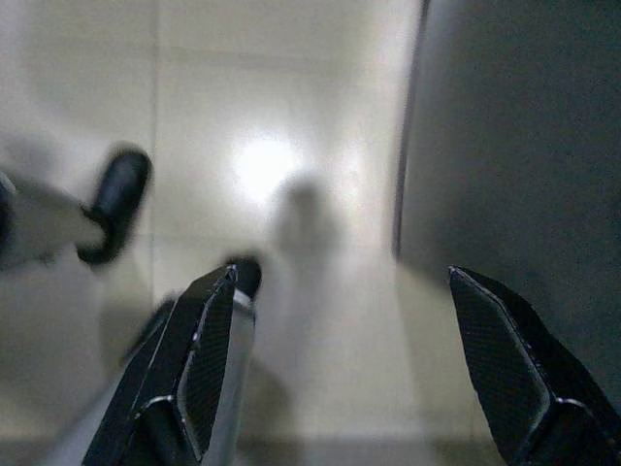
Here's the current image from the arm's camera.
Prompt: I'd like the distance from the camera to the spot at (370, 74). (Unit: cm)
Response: around 64.4 cm

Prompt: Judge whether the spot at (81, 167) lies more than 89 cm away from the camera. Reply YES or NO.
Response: NO

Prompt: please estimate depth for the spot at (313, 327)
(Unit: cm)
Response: around 67.2 cm

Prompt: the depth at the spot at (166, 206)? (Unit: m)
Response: around 0.627 m

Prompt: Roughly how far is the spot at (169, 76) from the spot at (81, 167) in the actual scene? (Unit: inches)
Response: around 7.9 in

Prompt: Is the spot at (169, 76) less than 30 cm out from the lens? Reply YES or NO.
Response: NO

